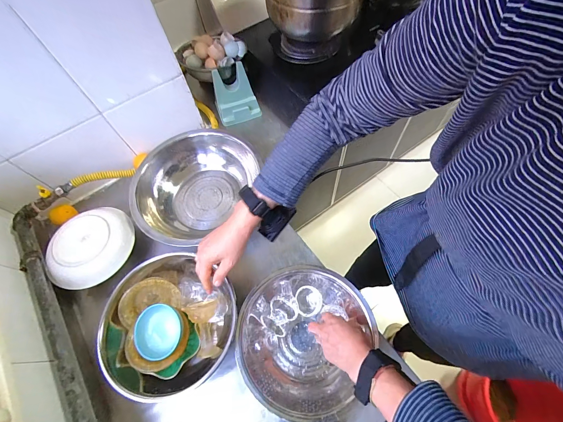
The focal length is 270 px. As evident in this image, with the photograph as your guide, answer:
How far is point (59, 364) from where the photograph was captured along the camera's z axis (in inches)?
17.43

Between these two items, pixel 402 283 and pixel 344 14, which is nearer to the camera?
pixel 402 283

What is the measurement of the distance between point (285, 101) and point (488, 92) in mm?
789

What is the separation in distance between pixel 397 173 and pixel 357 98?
126.0cm

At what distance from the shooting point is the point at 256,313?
20.93 inches

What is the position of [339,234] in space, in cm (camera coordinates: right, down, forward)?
(34.1, 13.5, 158.6)

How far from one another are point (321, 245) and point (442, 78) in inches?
54.58

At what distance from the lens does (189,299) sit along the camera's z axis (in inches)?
21.25

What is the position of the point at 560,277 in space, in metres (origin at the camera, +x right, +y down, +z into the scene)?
(0.204, 0.049, 0.199)

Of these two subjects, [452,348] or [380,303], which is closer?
[452,348]

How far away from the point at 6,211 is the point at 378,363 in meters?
0.792

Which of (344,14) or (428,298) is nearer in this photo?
(428,298)

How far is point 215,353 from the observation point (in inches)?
19.82

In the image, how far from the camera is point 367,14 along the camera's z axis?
0.832m

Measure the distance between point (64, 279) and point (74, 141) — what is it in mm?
293

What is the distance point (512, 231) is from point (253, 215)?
293 millimetres

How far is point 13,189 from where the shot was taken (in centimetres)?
57.4

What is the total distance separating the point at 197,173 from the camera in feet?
2.345

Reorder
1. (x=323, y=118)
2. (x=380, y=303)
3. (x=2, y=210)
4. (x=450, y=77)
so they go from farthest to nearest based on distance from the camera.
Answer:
(x=380, y=303) > (x=2, y=210) > (x=323, y=118) > (x=450, y=77)

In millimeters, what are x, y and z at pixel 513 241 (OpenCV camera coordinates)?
(190, 25, 221)

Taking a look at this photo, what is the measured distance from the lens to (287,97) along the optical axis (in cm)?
91.3

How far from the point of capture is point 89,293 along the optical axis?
1.932 feet

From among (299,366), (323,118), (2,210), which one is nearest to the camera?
(323,118)
